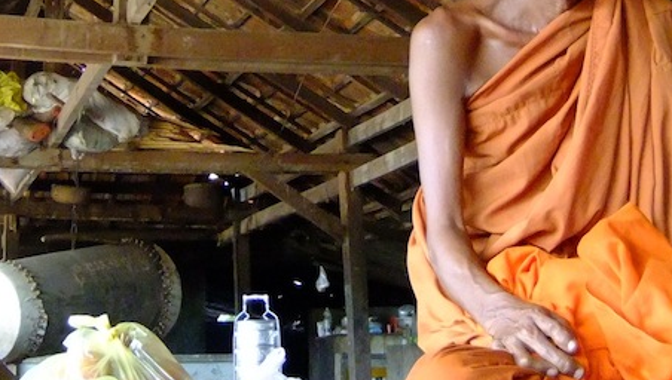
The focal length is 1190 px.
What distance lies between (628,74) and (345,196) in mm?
6374

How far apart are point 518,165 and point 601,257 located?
0.31m

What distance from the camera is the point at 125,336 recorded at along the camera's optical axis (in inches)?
84.6

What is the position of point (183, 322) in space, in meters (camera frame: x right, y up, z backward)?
(-1.55, -1.35, -12.17)

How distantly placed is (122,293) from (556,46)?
8216mm

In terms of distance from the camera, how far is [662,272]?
1.91 metres

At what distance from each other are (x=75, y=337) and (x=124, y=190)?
952 centimetres

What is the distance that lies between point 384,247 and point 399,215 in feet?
2.87

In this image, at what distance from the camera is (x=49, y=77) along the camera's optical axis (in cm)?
739

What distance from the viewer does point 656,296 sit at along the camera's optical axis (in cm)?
187

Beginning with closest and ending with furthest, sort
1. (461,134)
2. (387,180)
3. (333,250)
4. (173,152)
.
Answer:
(461,134) → (173,152) → (387,180) → (333,250)

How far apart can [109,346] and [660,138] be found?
1.06 m

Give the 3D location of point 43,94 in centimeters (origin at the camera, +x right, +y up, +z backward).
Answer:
(-182, 60, -739)

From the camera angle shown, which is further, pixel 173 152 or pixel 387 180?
pixel 387 180

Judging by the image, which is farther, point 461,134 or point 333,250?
point 333,250

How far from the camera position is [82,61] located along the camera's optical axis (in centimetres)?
563

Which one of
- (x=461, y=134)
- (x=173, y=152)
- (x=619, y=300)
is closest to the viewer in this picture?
(x=619, y=300)

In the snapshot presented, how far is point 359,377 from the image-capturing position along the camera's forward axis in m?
8.33

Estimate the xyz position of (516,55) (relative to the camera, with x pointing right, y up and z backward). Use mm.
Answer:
(341, 255, -2247)

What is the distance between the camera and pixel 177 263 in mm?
12217

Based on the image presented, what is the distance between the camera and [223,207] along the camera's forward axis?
1131cm

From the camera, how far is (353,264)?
27.8 feet

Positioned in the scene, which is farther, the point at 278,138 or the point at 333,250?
the point at 333,250
